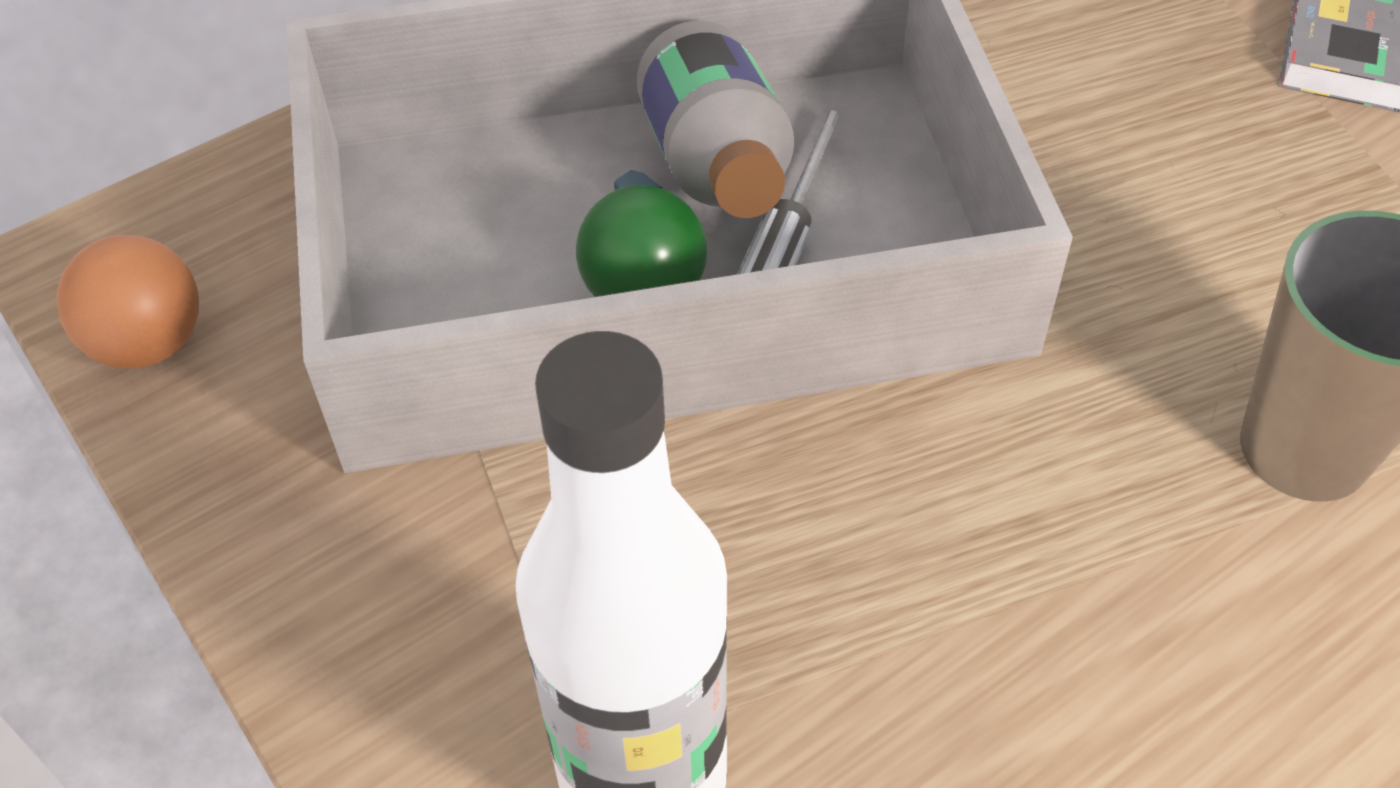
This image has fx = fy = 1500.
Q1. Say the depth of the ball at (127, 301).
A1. 611 millimetres.

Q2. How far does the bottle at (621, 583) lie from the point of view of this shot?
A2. 390 millimetres.

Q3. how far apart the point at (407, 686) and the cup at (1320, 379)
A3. 353 millimetres.

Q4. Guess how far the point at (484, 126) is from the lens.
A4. 736 millimetres.

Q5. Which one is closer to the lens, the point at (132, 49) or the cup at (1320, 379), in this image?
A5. The cup at (1320, 379).

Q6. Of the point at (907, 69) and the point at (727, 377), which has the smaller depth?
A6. The point at (727, 377).

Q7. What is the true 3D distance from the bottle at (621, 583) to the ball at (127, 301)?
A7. 319 millimetres.

